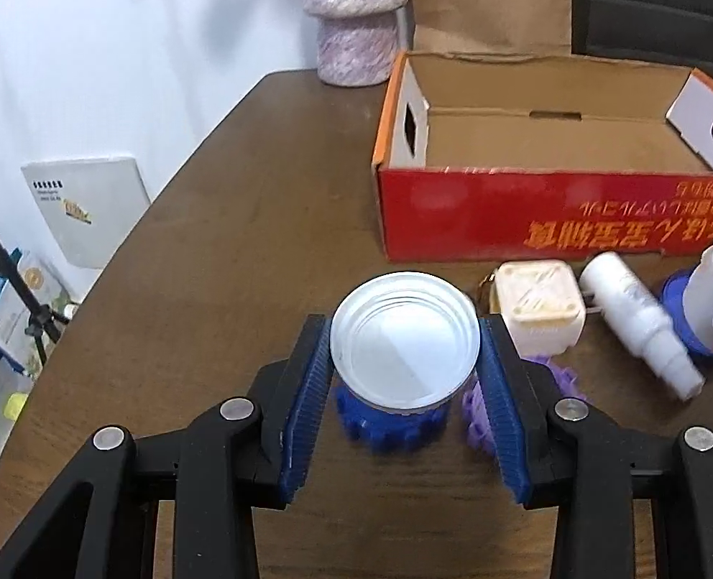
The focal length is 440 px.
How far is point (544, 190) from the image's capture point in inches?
8.75

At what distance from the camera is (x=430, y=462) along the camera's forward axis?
188mm

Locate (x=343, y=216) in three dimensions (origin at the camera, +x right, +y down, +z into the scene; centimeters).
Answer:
(-1.0, -5.3, 32.1)

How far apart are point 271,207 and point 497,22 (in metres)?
0.359

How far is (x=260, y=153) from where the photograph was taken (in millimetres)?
405

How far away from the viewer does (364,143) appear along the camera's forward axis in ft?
1.299

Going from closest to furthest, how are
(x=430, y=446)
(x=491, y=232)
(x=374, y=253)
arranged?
(x=430, y=446) < (x=491, y=232) < (x=374, y=253)

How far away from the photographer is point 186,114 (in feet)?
2.258

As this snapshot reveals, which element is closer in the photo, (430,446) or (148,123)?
(430,446)

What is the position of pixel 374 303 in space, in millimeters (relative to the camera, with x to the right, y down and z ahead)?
(5, 4, 124)

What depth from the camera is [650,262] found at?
0.811ft

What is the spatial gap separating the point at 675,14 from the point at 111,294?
0.640 m

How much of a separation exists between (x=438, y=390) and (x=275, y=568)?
122 mm

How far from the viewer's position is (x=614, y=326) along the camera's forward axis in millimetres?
206

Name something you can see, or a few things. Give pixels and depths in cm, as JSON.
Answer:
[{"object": "round white lid", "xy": [402, 341], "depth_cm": 11.5}]

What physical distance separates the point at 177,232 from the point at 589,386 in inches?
11.95

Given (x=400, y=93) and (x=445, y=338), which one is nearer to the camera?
(x=445, y=338)

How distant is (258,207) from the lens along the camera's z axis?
34.1cm
